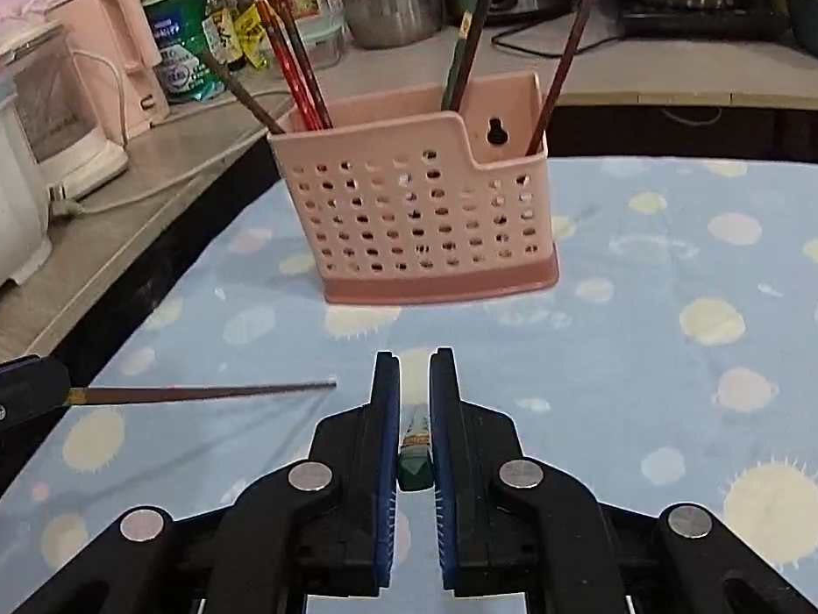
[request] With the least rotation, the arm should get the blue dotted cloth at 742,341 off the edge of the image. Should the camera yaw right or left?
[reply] left
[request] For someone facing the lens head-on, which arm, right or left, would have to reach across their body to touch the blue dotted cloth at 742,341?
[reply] right
